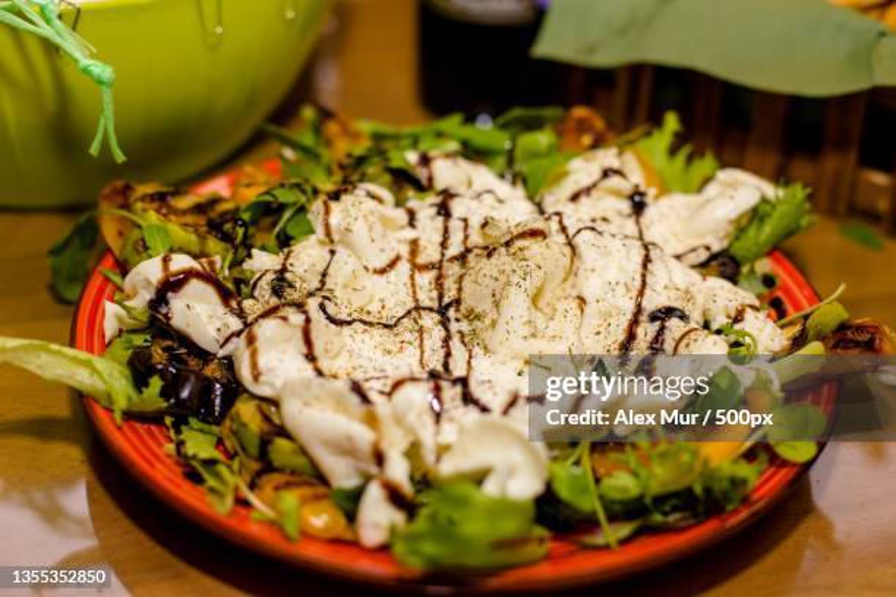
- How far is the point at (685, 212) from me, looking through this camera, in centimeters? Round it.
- 71 centimeters.
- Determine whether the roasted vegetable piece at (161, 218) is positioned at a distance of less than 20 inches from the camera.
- no
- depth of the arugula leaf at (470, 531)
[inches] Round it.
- 20 inches, roughly.
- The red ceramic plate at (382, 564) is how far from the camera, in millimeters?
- It's about 534 millimeters away.
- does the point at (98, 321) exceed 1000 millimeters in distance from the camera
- no
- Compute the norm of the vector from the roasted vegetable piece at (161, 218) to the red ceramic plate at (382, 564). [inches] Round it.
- Looks like 8 inches.
